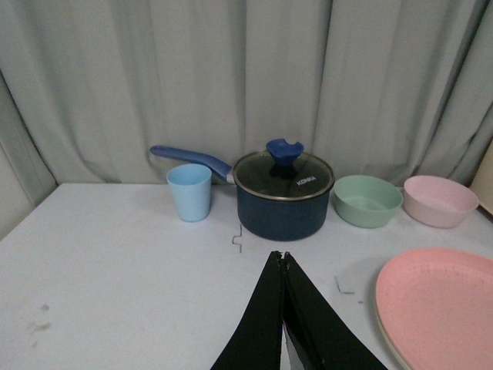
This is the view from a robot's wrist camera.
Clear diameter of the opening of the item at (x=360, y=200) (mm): 107
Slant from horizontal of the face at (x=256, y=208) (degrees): 85
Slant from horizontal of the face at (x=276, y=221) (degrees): 83
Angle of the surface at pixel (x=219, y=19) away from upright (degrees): 2
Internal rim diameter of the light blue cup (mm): 65
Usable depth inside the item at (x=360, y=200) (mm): 42
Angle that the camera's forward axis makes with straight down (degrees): 58
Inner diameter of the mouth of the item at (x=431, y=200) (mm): 105
